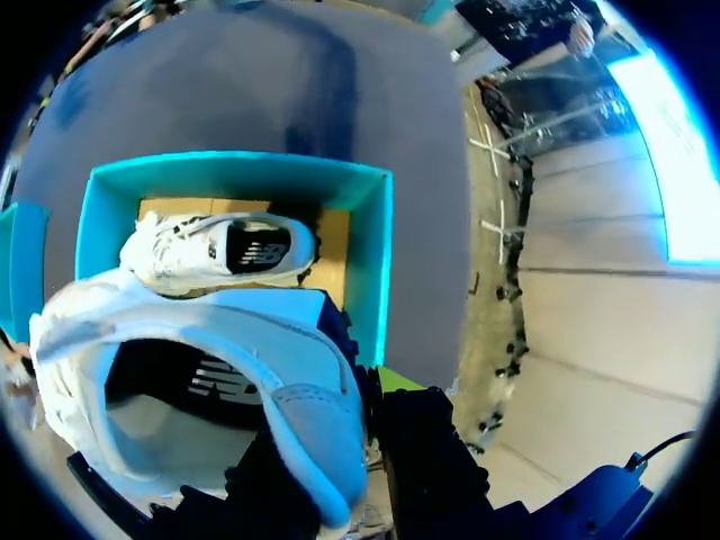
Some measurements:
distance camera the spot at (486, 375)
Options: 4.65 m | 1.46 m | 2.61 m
1.46 m
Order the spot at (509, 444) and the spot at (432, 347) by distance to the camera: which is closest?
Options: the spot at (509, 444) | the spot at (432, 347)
the spot at (432, 347)
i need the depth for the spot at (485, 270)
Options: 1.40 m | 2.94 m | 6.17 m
1.40 m
